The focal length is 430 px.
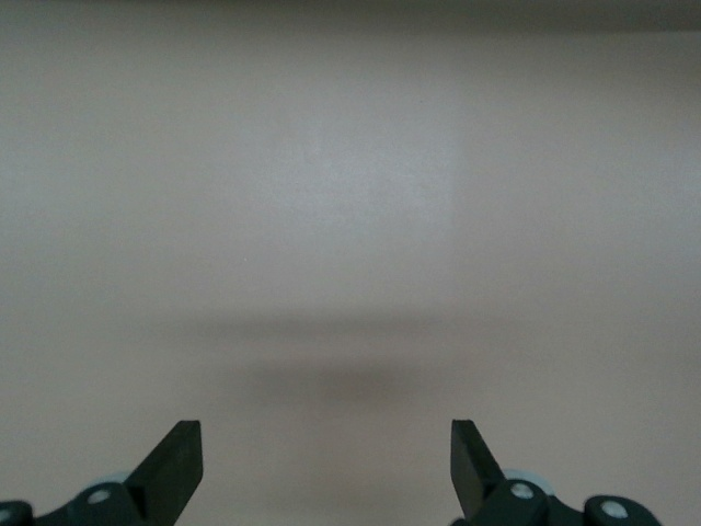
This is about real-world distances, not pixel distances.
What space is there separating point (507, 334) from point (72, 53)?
68.2 centimetres

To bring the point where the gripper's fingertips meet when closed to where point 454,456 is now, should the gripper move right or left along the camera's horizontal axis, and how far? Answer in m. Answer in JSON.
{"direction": "right", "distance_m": 0.044}

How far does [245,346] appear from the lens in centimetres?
56.9

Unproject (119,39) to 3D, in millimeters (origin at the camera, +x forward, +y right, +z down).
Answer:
(545, -303, -295)

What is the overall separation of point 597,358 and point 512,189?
10.37 inches

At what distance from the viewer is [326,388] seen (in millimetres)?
574

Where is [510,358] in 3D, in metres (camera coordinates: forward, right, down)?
(0.579, 0.215, 0.125)

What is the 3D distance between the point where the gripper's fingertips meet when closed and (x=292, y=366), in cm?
42.0

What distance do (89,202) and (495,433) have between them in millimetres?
629

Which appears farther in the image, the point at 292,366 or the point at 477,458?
the point at 292,366

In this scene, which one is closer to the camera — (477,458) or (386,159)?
(477,458)

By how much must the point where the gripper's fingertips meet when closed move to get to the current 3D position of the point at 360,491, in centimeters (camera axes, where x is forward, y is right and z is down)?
(41.8, 2.0, 24.6)

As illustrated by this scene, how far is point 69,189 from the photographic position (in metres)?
0.552

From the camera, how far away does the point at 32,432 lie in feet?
1.858

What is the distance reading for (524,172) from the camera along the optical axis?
1.862 feet

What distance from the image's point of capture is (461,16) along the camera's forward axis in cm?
55.5

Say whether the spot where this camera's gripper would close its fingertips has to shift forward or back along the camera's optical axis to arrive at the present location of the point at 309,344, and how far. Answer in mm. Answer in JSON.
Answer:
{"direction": "forward", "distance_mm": 407}

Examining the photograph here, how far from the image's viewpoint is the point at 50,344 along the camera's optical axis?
56.2 cm

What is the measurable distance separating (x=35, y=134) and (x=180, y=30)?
0.232 m

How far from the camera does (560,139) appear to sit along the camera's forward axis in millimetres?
567

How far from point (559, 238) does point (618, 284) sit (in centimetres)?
10.5

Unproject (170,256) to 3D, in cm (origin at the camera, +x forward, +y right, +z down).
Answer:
(56.1, -24.3, -1.4)

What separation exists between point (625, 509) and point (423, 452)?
0.530 m

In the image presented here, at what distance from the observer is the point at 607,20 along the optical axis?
22.06 inches

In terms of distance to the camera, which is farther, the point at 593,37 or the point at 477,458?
the point at 593,37
